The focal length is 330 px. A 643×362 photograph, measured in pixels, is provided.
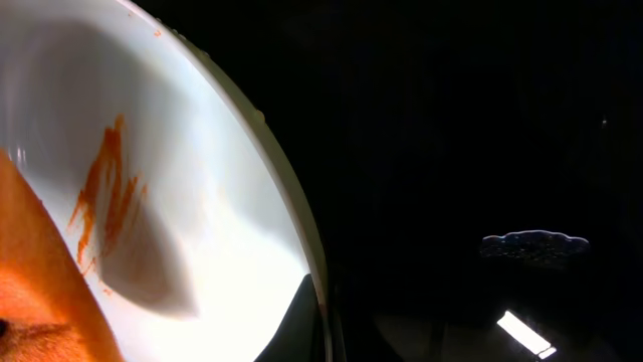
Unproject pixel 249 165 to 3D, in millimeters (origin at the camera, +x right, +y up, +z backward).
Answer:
(-21, 4, -97)

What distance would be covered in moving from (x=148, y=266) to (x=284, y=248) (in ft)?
0.23

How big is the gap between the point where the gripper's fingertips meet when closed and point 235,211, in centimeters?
3.8

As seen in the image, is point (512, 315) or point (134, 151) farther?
point (134, 151)

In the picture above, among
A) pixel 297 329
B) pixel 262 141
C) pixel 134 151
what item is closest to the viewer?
pixel 297 329

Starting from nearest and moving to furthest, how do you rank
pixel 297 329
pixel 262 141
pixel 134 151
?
pixel 297 329 < pixel 262 141 < pixel 134 151

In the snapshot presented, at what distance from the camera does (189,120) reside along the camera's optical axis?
0.338 ft

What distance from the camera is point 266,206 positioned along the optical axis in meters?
0.10

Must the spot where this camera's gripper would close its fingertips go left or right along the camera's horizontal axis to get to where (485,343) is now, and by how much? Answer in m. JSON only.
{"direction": "right", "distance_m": 0.043}

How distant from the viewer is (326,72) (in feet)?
0.27

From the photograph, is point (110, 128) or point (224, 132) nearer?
point (224, 132)

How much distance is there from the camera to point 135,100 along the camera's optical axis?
0.11 m

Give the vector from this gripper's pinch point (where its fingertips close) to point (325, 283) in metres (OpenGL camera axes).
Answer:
(0.002, 0.008, 0.010)

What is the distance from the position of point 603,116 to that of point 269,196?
0.08 metres

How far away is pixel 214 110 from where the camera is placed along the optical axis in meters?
0.10

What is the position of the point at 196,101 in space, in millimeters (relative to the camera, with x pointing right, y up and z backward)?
(-37, 24, -99)

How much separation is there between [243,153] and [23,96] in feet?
0.37

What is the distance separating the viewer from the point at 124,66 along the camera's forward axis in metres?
0.11

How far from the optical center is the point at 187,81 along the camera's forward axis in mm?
98

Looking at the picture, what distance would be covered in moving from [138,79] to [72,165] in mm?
61

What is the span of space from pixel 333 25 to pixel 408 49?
0.02 m

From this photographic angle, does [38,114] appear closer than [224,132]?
No

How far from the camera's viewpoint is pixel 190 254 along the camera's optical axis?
121 mm

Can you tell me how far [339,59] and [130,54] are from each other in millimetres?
74

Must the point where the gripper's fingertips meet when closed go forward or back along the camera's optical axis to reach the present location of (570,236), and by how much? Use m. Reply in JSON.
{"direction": "back", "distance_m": 0.026}

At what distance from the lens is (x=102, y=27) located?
10.9 cm

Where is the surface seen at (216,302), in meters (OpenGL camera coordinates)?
(-0.038, -0.045, -0.121)
